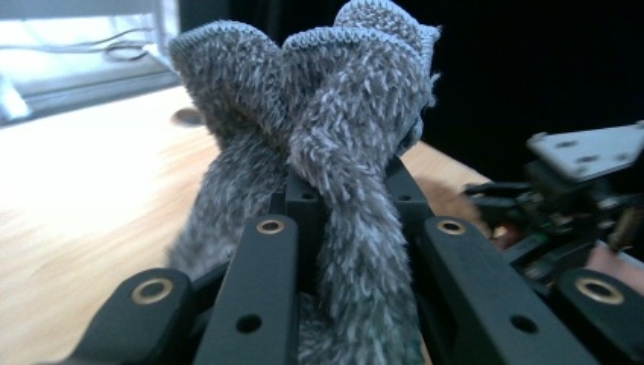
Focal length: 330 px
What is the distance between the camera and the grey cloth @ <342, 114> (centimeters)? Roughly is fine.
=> 9 cm.
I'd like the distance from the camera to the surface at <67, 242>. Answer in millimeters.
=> 281 mm.
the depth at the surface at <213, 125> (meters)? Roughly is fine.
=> 0.15 m.
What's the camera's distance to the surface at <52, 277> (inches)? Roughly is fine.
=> 10 in.
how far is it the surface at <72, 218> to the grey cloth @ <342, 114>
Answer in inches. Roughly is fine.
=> 12 in.
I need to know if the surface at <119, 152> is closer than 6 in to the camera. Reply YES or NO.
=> NO.
